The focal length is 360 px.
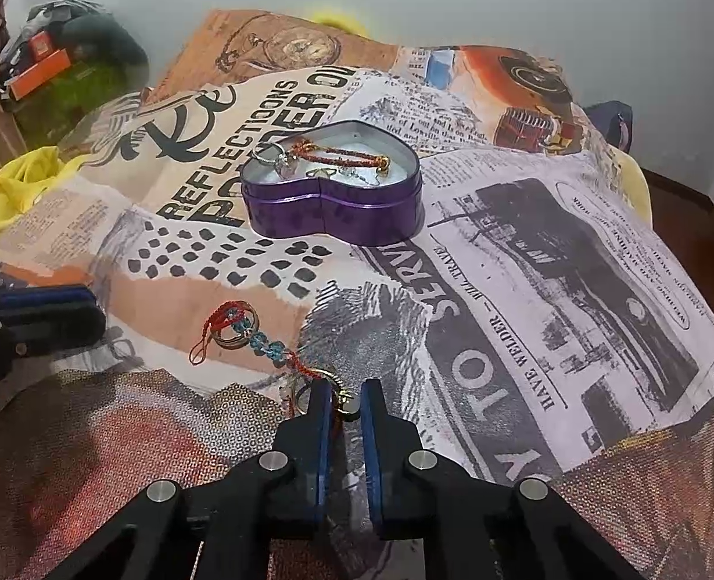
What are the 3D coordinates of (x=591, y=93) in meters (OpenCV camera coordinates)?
(0.982, -0.819, 1.089)

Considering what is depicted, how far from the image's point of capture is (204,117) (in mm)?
295

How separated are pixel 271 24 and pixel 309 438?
0.688 metres

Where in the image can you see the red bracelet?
(258, 342)

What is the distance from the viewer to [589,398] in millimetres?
111

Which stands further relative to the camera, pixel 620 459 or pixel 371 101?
pixel 371 101

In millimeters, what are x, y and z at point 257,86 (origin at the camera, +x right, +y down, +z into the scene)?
(-101, -215, 323)

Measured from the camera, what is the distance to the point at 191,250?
0.189 metres

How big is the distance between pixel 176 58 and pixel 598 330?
73.6 centimetres

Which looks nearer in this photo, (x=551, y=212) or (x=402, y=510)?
(x=402, y=510)

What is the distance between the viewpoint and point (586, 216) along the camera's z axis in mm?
198

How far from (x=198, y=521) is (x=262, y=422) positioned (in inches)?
2.51

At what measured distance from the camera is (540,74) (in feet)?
1.726

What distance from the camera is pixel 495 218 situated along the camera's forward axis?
0.197 m

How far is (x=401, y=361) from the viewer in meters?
0.133

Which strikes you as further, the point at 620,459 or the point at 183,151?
the point at 183,151

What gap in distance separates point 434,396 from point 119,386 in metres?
0.129

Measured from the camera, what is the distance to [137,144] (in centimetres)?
25.6

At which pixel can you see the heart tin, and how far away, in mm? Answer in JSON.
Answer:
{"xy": [333, 208], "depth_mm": 179}
